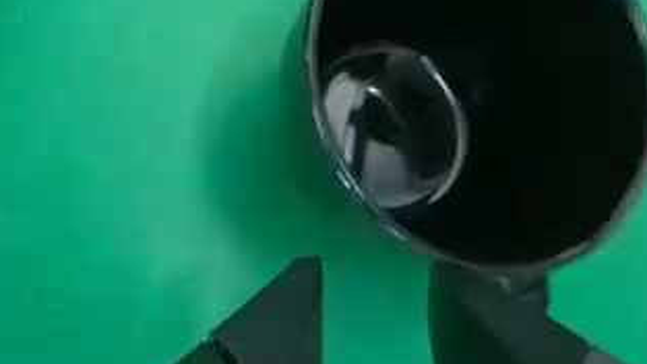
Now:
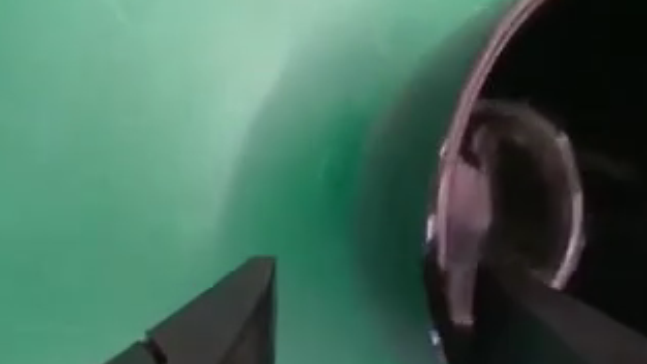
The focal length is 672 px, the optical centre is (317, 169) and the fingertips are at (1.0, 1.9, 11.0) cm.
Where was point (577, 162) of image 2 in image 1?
[440, 72]
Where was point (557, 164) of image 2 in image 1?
[427, 78]
